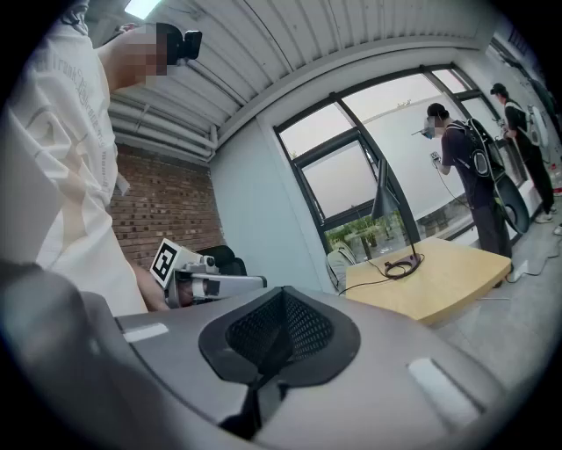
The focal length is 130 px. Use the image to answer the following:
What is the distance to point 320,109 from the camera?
4.726 feet

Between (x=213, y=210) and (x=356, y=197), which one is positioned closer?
(x=356, y=197)

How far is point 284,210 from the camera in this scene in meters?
1.321

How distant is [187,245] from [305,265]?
1233mm

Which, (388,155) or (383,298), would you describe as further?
(388,155)

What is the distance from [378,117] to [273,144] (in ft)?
4.378

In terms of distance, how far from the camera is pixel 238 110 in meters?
1.460

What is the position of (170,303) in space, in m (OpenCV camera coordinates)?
(-0.150, 0.108, 0.129)

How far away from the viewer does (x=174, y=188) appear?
1260 mm

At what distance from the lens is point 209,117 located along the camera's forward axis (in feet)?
4.499

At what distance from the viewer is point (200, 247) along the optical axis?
52.77 inches

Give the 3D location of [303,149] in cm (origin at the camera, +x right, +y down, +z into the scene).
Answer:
(26.7, -95.5, 158.9)

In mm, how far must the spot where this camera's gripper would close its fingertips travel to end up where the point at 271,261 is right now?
1340

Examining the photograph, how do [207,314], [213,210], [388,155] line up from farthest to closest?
1. [213,210]
2. [388,155]
3. [207,314]

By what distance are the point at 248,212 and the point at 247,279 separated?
1.416m

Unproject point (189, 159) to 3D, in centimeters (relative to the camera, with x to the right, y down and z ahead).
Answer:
(-130.0, -88.4, 151.3)

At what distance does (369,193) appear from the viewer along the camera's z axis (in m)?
1.412

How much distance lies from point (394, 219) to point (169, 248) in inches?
68.45

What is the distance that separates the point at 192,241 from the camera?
1.283m

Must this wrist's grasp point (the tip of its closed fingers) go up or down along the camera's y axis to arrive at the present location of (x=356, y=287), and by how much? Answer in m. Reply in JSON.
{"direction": "down", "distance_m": 0.241}

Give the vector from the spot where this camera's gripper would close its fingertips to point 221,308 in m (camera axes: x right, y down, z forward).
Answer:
(-0.028, -0.004, -0.042)

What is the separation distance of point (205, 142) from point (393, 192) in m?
2.190

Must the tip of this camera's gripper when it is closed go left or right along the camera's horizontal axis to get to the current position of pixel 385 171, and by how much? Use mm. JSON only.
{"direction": "right", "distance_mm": 494}

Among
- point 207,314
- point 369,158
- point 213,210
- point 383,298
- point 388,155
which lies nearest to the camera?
point 207,314

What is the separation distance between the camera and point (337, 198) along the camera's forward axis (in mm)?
1566

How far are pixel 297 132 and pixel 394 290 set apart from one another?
195.7 centimetres

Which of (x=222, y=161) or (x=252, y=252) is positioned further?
(x=222, y=161)
